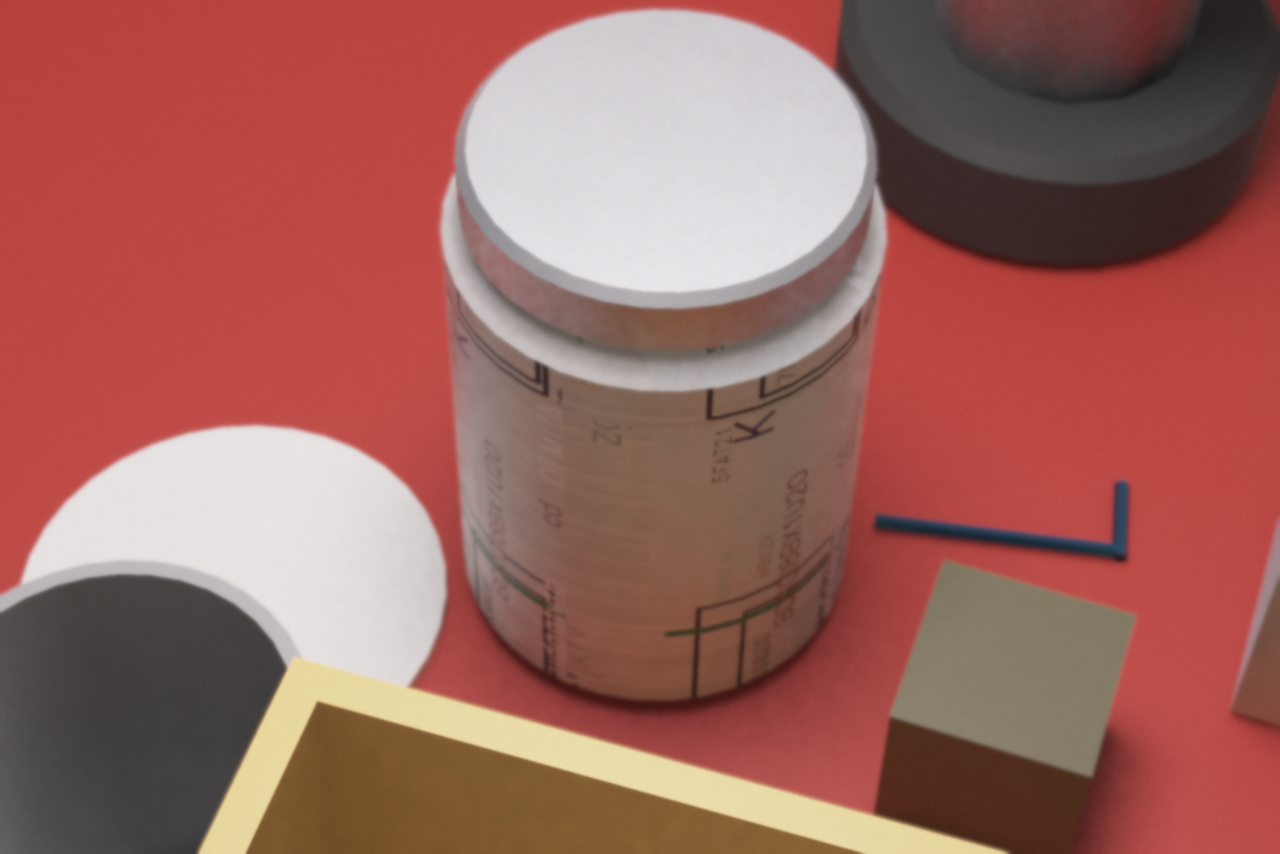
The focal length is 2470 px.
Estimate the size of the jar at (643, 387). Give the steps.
Actual size ≈ 14.1 cm
Edges: (604, 693), (692, 12)
Size in pixels = √((692 − 604)² + (693 − 12)²) = 687 px
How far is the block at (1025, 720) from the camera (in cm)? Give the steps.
Actual size ≈ 3.9 cm
Edges: (900, 685), (1100, 742)
Size in pixels = √((1100 − 900)² + (742 − 685)²) = 208 px
Depth = focal length × actual size / size in pixels = 2470 × 3.9 / 208 = 46.3 cm
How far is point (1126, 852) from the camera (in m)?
0.495
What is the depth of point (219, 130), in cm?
62.3
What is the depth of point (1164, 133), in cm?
57.6
